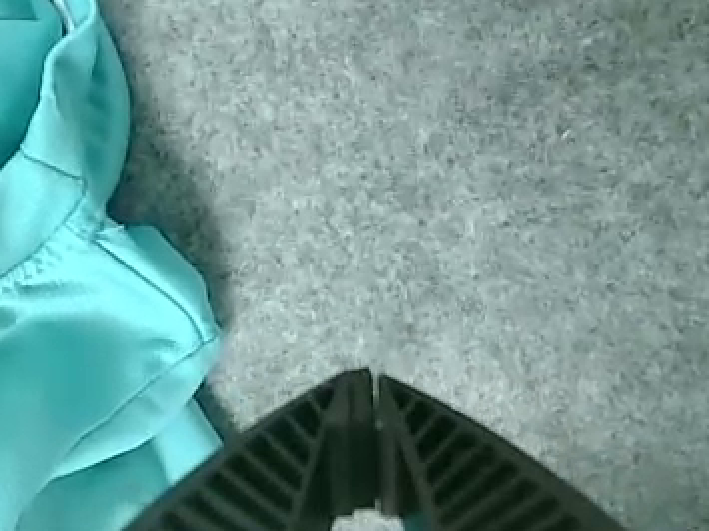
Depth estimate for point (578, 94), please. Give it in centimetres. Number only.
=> 23
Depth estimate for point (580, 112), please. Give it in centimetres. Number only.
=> 23
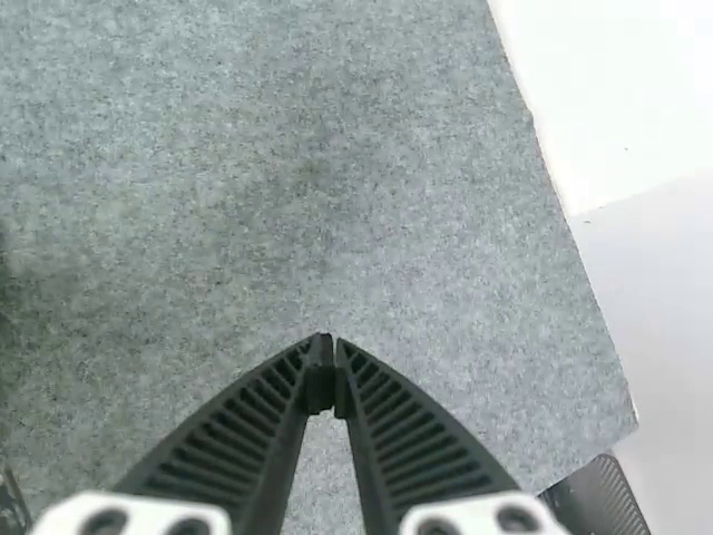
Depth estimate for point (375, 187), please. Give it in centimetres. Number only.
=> 39
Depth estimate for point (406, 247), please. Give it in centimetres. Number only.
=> 39
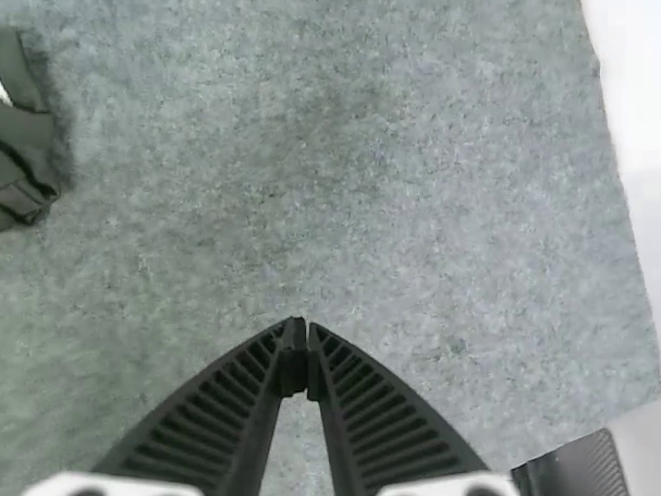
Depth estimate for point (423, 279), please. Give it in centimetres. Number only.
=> 36
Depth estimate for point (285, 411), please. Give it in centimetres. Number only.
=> 31
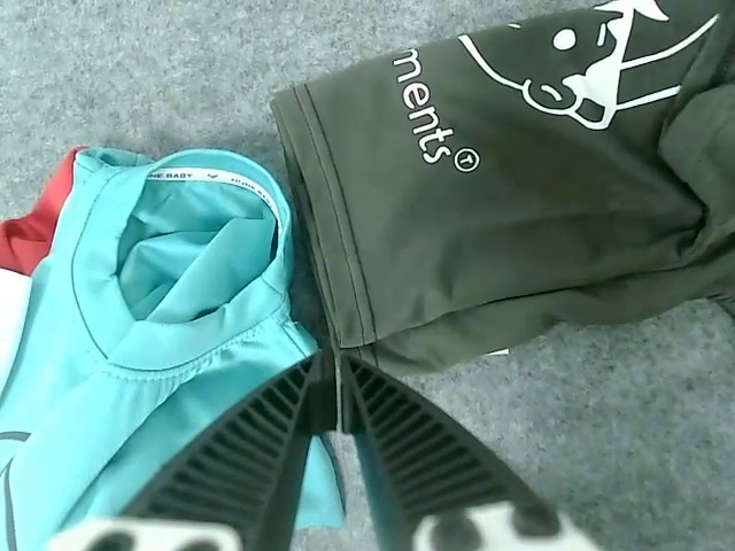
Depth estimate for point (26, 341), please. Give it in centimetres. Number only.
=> 23
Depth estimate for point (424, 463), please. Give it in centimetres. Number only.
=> 9
